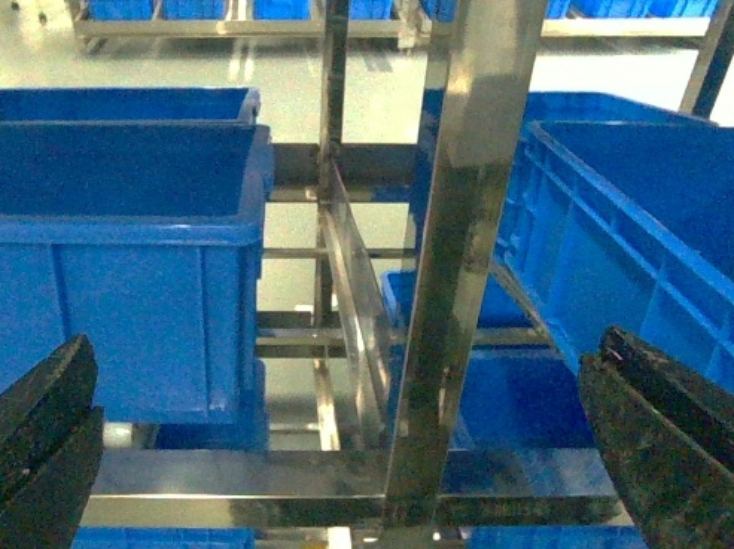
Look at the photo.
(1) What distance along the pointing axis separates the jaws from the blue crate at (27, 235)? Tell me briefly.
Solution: Looks like 25.2 centimetres.
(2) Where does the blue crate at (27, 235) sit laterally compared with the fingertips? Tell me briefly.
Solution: From here, 18.0 centimetres left.
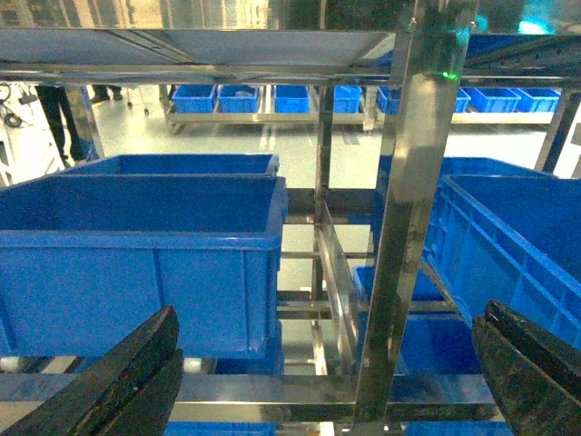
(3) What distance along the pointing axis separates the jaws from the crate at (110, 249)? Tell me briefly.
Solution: Looks like 26.3 centimetres.
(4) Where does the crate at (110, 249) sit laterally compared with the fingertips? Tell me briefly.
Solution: From here, 21.6 centimetres left.
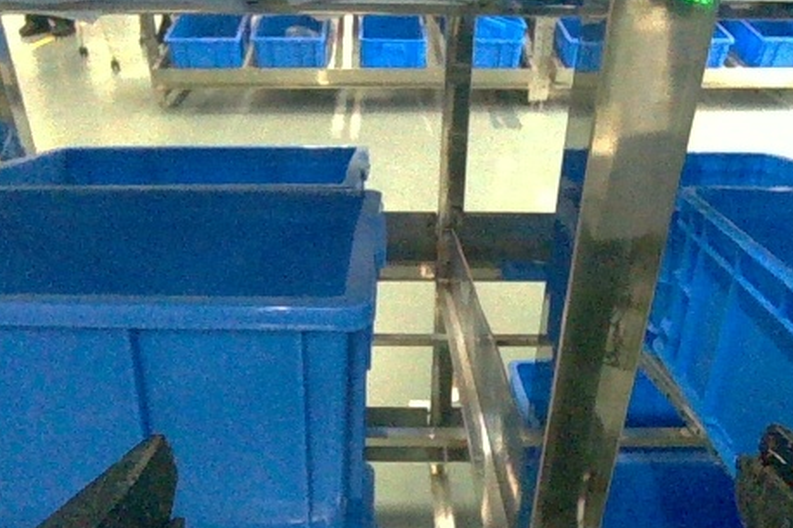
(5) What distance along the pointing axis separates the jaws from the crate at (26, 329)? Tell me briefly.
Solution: Looks like 26.0 centimetres.
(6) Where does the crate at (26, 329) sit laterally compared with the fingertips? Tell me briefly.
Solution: From here, 22.6 centimetres left.
